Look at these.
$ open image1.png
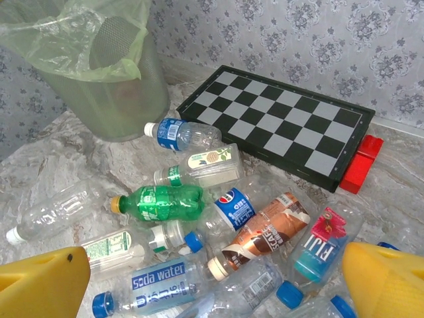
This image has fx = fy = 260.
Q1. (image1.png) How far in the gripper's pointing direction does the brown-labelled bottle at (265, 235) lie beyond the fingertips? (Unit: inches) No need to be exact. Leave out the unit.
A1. 8

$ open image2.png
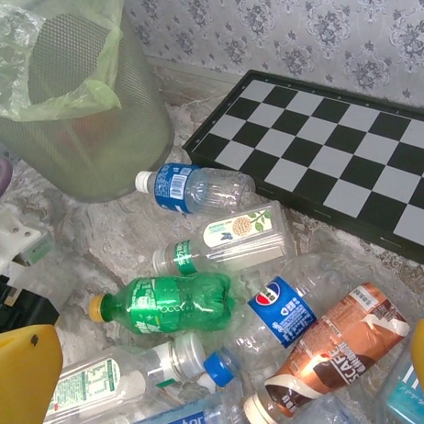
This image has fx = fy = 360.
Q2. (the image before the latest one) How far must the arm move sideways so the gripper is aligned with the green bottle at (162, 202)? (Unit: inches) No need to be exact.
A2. 3 left

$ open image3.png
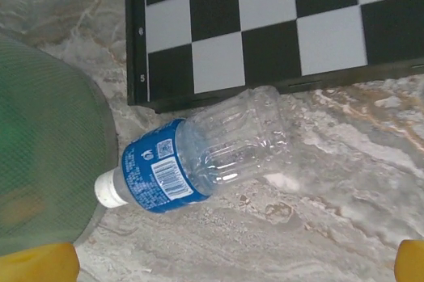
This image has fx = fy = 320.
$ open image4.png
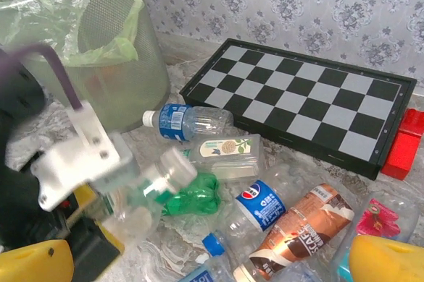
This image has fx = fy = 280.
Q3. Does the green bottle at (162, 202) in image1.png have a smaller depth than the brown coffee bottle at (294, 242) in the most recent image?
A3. No

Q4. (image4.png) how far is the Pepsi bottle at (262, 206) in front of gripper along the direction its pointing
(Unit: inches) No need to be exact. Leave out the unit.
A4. 9

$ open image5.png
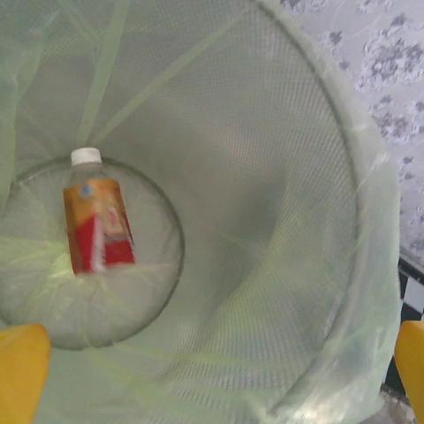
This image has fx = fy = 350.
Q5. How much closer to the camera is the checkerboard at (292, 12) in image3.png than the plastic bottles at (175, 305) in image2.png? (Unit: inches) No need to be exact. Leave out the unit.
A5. 6

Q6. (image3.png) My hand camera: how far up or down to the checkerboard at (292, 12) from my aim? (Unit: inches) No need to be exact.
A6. 2 up

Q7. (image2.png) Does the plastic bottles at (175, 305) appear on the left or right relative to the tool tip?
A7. left

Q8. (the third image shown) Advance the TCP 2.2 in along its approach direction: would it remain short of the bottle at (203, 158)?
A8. Yes

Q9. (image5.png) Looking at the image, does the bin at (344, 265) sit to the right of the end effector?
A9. Yes

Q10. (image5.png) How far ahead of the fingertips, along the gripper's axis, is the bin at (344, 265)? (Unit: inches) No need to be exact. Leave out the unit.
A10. 3

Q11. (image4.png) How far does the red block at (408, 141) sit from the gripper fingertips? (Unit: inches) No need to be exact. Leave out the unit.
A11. 17

